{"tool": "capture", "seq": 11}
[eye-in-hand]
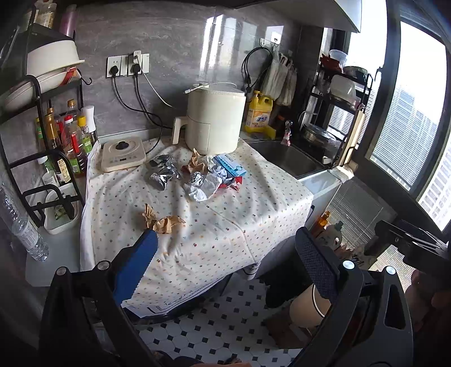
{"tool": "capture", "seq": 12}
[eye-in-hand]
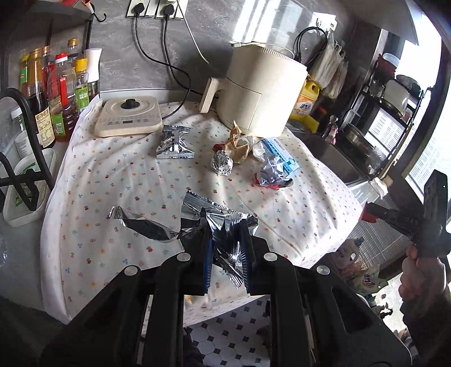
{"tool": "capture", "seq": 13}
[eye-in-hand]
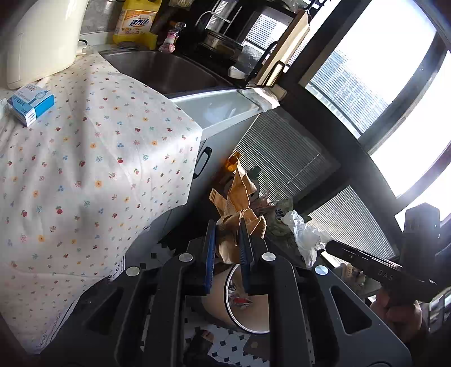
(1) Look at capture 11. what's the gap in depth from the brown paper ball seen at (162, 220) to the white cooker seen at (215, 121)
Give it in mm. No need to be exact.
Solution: by 233 mm
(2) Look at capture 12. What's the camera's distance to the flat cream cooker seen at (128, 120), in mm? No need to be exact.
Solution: The depth is 354 mm.
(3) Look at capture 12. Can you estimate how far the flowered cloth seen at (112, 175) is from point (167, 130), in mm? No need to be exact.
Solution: Roughly 154 mm.
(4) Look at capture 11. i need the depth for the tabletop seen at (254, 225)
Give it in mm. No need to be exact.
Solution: I'd estimate 435 mm.
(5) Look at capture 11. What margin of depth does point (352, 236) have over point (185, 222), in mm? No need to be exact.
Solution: 510 mm.
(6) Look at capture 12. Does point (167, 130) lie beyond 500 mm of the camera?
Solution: No
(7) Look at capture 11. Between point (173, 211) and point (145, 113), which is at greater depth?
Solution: It would be point (145, 113).
